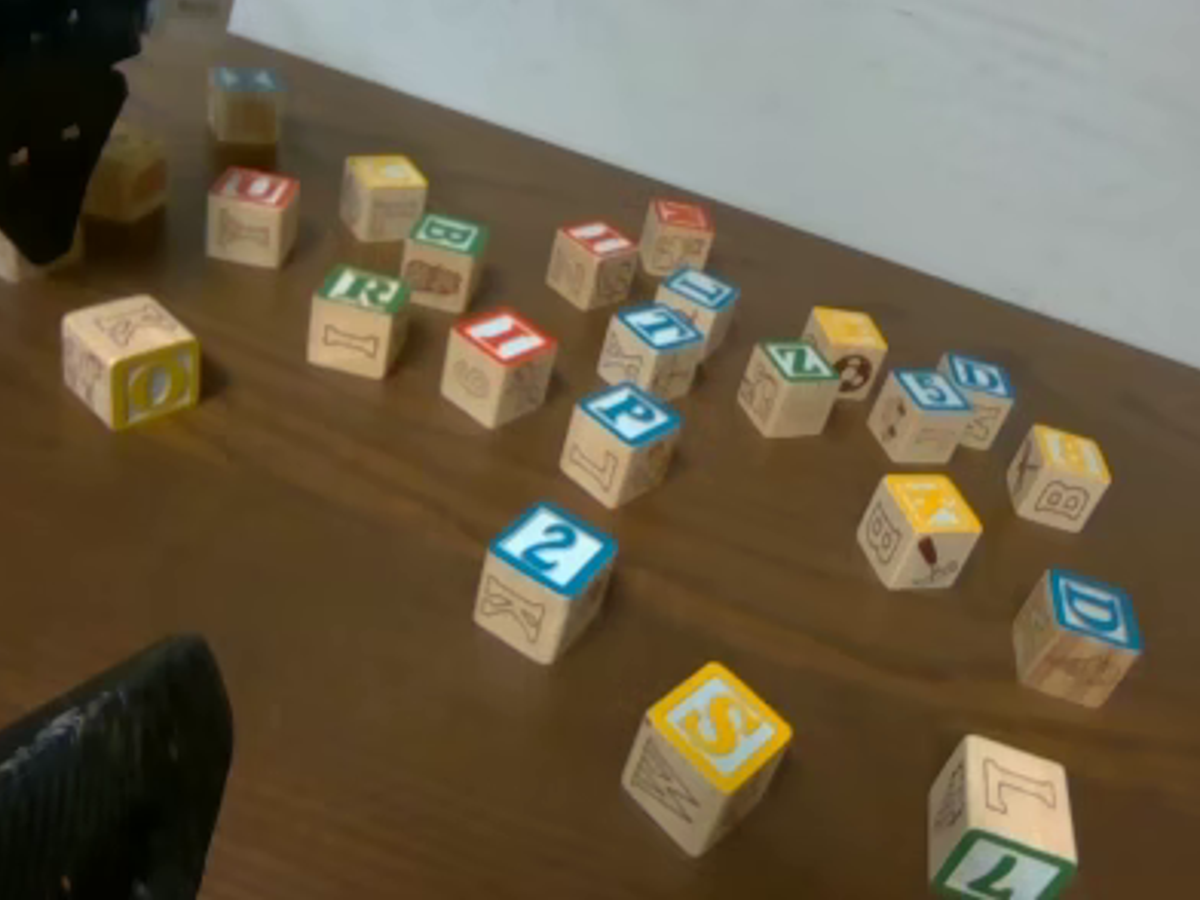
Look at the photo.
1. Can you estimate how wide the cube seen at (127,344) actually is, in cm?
about 4.5 cm
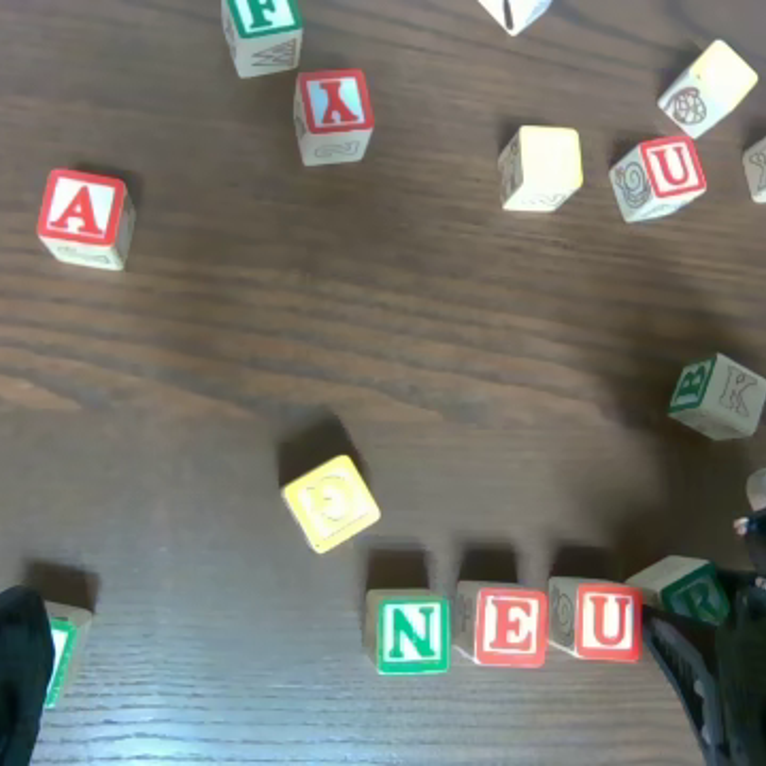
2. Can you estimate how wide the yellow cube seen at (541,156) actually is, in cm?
about 3.8 cm
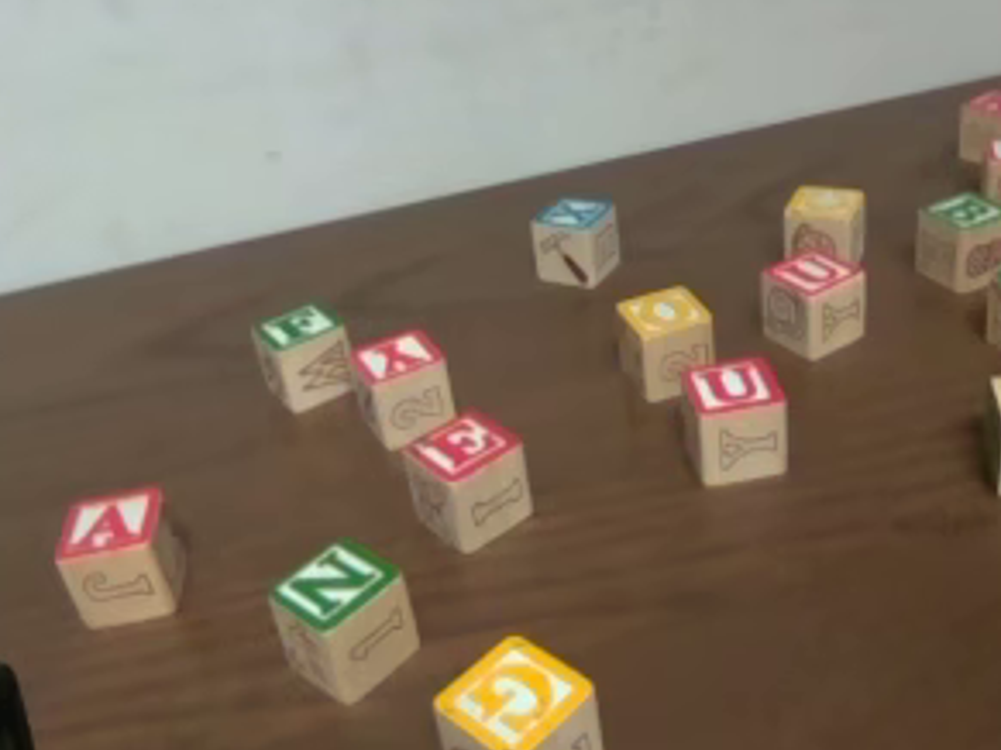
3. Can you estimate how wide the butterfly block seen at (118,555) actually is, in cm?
about 3.7 cm
